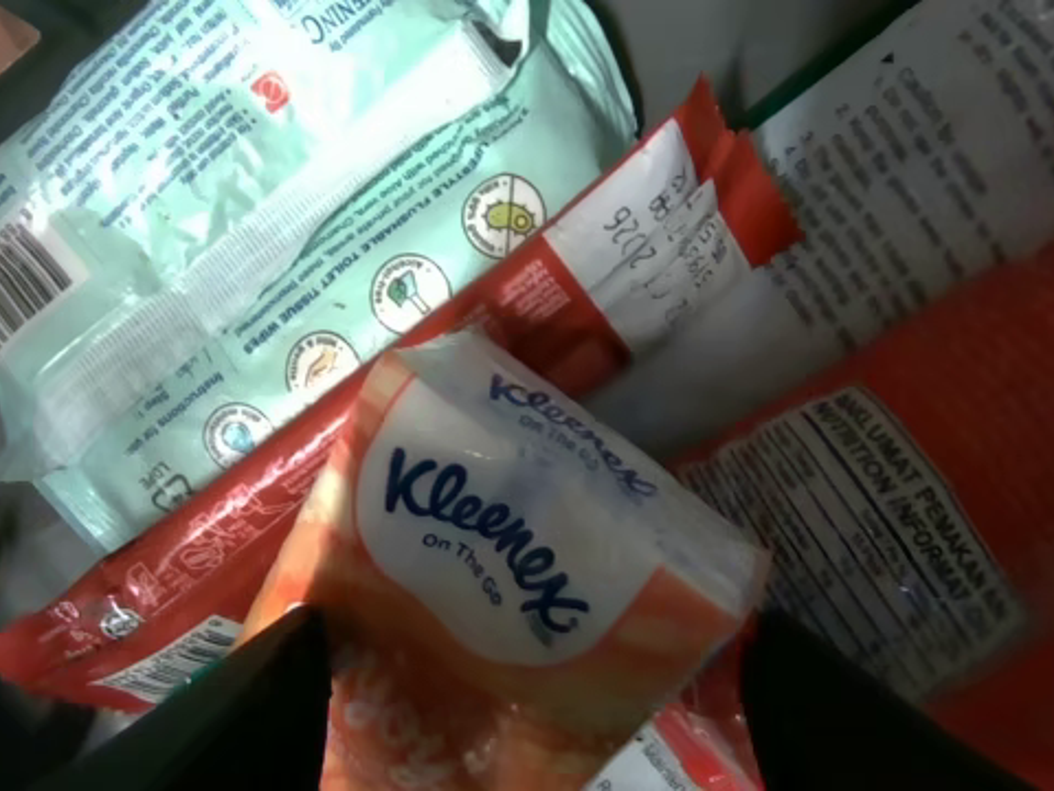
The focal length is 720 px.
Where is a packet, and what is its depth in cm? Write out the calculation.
Position in the image: (532, 583)
Edge pixels: (311, 492), (632, 733)
Span in the image = √((632 - 311)² + (733 - 492)²) = 401 px
True span ≈ 4.9 cm
Depth = focal length · true span / span in the image = 720 · 4.9 / 401 = 8.8 cm
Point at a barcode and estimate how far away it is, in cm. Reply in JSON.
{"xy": [14, 277], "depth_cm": 11.6}
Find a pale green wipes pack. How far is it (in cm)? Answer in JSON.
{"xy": [108, 273], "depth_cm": 11.5}
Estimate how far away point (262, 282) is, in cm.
11.3
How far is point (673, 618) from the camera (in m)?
0.080
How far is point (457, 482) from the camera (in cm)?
8.4
